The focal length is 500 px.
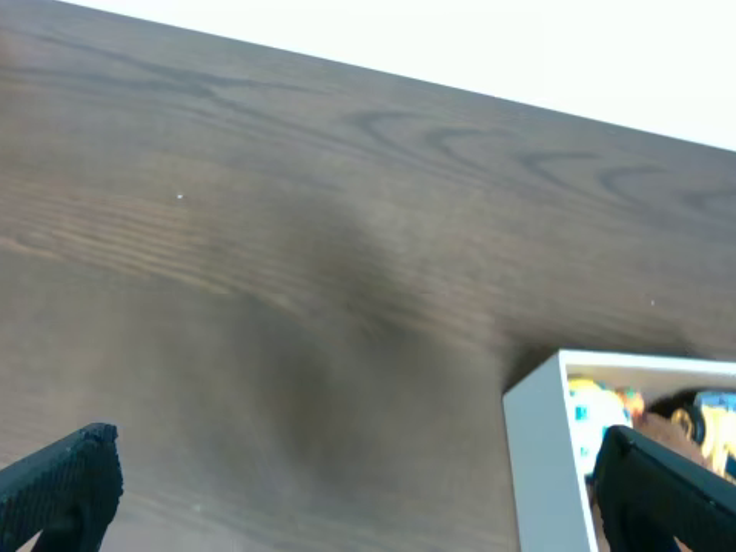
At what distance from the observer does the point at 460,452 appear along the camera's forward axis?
394mm

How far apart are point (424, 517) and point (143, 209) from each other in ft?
1.191

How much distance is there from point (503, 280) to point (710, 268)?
0.778ft

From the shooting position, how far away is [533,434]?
36.0 centimetres

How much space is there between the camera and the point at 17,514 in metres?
0.068

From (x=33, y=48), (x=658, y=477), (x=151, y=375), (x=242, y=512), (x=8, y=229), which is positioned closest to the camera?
(x=658, y=477)

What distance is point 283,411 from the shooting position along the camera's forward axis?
38.9 cm

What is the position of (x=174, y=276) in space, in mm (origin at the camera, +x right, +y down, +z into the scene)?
(-171, 0, 435)

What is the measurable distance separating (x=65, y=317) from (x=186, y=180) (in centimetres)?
17.2

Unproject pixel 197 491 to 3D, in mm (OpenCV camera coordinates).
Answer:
(-122, 153, 350)

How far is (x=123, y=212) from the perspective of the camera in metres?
0.461

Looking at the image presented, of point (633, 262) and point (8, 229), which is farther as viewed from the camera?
point (633, 262)

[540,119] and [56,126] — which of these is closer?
[56,126]

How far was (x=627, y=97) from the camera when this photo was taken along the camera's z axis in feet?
1.966

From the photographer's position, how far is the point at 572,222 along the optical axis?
53.9 centimetres

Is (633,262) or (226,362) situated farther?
(633,262)

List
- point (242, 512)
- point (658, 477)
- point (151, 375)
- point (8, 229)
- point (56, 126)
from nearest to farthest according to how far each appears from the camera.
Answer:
point (658, 477), point (242, 512), point (151, 375), point (8, 229), point (56, 126)

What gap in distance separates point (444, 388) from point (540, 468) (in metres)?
0.100

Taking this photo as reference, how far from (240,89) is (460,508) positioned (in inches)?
19.06

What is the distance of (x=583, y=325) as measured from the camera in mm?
474

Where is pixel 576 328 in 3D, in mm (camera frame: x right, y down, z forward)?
(194, 49, 471)

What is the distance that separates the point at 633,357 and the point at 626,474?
288 mm

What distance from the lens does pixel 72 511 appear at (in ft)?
0.266
